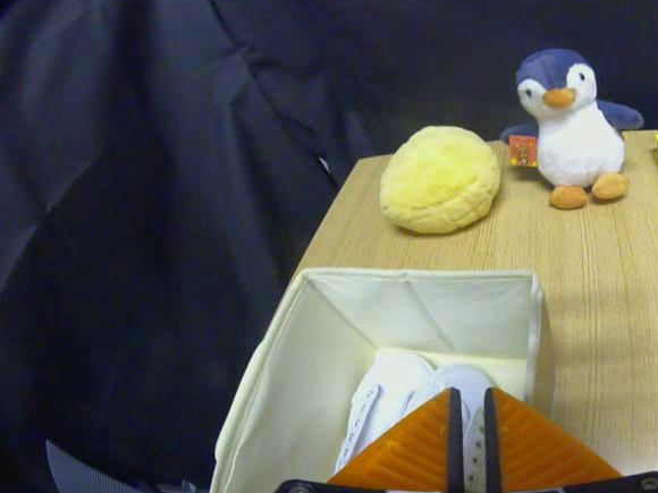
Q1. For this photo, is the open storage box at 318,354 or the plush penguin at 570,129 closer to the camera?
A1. the open storage box

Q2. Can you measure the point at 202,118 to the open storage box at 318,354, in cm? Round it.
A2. 74 centimeters

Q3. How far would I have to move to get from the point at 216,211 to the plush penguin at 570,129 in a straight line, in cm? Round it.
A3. 77 centimeters

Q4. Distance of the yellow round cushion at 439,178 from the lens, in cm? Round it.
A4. 42 centimeters

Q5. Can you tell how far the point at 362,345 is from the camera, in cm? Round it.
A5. 35 centimeters

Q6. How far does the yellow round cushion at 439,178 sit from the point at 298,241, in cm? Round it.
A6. 65 centimeters

